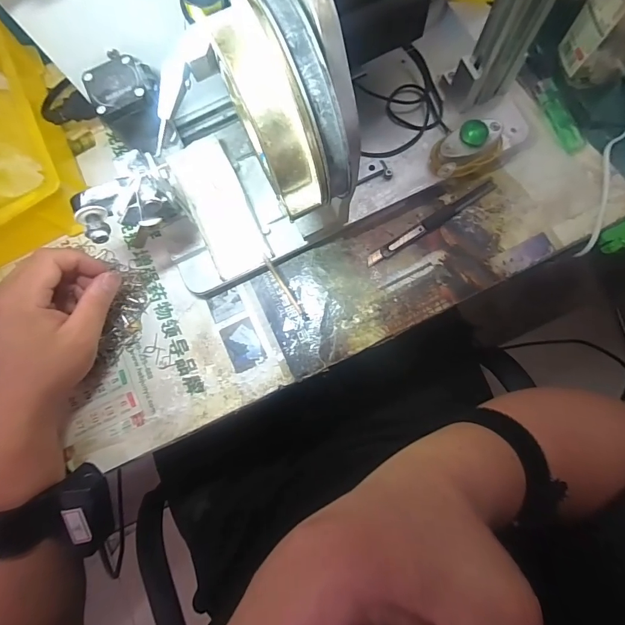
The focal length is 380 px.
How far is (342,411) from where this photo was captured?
0.485m

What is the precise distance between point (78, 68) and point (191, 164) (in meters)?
0.103

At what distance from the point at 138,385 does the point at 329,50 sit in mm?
309

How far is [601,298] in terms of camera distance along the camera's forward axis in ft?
3.355

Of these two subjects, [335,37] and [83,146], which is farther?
[83,146]

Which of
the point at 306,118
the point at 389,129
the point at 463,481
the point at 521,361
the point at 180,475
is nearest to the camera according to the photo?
the point at 463,481

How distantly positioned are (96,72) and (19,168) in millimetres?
153

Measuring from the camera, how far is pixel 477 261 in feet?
1.137

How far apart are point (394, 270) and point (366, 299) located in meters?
0.039

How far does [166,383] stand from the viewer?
349 mm

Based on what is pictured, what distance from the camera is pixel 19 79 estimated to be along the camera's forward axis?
1.096 feet

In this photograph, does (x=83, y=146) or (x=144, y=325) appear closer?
(x=144, y=325)

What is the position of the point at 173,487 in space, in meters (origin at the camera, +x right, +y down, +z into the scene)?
(-0.187, 0.235, 0.506)

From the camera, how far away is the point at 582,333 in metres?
1.042

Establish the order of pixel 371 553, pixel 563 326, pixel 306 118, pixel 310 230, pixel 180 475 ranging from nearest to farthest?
pixel 371 553 → pixel 306 118 → pixel 310 230 → pixel 180 475 → pixel 563 326

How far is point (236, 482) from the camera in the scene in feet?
1.568

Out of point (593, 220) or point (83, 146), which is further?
point (83, 146)

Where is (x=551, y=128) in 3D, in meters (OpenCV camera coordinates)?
(0.228, -0.175, 0.358)

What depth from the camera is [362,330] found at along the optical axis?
345 millimetres

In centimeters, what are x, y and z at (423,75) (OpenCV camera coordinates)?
(10.5, -22.4, 35.6)

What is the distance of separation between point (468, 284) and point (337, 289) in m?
0.120

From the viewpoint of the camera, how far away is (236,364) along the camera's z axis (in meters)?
0.348

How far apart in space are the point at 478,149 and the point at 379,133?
0.091m
